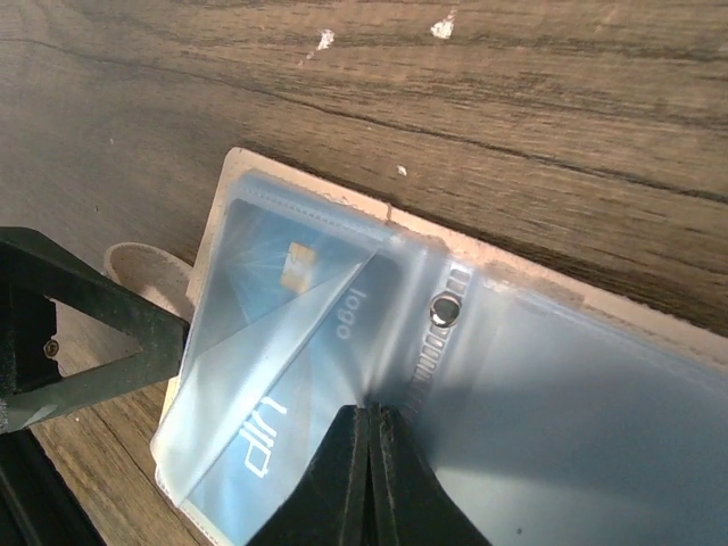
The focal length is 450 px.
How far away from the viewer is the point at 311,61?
4.50 inches

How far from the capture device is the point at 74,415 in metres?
0.19

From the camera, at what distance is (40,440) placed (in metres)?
0.21

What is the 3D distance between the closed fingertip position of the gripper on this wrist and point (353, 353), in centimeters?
1.7

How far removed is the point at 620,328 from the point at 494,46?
58mm

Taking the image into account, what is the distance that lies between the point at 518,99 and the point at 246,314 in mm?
81

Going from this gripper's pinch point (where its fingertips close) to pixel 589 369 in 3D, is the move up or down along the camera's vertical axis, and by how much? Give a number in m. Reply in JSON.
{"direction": "up", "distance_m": 0.018}

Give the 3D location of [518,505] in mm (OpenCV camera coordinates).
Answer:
(28, 42, 79)

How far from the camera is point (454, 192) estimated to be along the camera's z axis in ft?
0.30

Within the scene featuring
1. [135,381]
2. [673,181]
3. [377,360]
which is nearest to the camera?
[673,181]

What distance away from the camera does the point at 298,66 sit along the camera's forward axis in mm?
117

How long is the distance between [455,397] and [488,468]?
0.045 ft

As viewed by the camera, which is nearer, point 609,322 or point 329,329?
point 609,322

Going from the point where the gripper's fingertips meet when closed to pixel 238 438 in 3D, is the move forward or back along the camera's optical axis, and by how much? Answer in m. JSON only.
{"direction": "forward", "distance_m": 0.020}

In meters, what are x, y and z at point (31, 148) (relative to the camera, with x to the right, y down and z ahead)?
(-0.170, -0.064, 0.225)

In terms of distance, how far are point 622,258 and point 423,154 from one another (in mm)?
44

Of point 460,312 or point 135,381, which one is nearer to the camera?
point 460,312

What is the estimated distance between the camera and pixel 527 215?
3.25 inches

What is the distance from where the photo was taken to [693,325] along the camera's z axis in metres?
0.07

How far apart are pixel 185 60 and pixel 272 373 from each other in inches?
4.29

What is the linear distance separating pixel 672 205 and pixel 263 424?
3.83 inches

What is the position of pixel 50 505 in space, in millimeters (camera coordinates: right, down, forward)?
(-157, 117, 222)

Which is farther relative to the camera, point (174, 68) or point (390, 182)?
point (174, 68)

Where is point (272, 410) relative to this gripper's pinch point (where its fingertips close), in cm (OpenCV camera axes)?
(-2.4, -0.1, 1.4)

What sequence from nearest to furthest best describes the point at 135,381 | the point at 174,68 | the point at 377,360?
the point at 377,360 < the point at 135,381 < the point at 174,68

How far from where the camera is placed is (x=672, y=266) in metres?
0.07

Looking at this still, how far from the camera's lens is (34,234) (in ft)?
0.47
